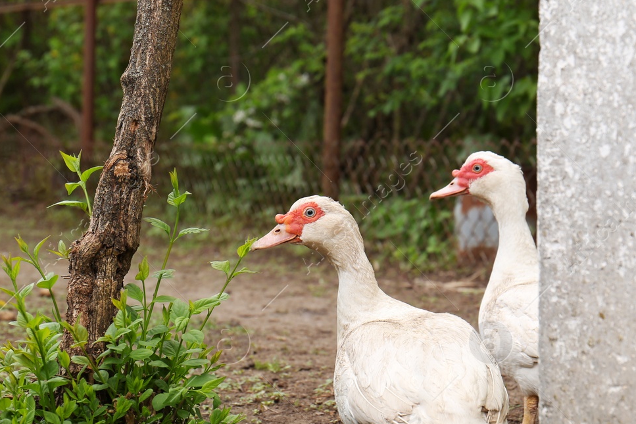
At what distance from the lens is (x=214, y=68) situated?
1087cm

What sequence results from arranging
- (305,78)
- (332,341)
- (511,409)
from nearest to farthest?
(511,409), (332,341), (305,78)

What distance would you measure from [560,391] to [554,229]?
38cm

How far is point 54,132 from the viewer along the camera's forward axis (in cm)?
1204

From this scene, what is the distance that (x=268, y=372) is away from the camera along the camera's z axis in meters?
4.09

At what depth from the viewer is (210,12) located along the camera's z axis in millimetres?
10709

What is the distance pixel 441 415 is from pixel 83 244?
3.65 feet

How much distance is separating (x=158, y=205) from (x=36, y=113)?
366cm

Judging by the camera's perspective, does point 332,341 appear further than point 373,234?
No

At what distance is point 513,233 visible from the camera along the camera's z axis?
350 centimetres

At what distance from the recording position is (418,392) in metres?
2.39

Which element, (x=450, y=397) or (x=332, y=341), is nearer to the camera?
(x=450, y=397)

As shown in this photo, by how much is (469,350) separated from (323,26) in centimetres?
734

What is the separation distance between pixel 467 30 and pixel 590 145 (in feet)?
16.4

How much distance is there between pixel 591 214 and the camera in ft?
6.19

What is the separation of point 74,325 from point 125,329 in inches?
6.4

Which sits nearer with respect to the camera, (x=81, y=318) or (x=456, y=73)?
(x=81, y=318)

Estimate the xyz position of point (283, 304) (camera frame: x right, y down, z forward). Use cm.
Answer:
(-23, 61, 568)

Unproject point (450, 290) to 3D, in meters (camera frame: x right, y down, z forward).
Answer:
(0.91, 0.54, 5.85)

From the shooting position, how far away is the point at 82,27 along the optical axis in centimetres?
1088

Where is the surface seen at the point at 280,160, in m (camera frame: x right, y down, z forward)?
(-0.33, -0.46, 7.73)

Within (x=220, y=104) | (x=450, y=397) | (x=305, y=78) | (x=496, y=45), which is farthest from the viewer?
(x=220, y=104)

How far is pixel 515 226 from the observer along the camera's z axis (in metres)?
3.51
